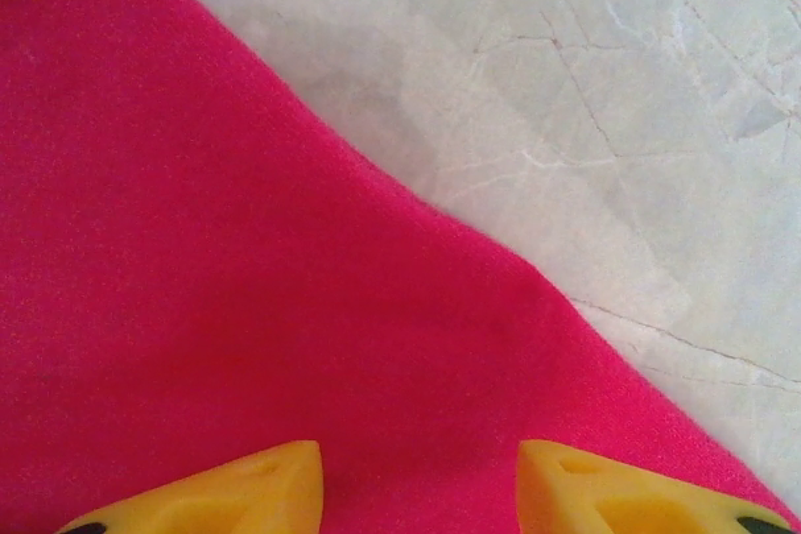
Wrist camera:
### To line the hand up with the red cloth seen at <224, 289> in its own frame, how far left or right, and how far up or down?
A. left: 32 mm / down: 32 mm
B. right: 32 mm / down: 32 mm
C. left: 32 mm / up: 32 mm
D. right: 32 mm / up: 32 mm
C

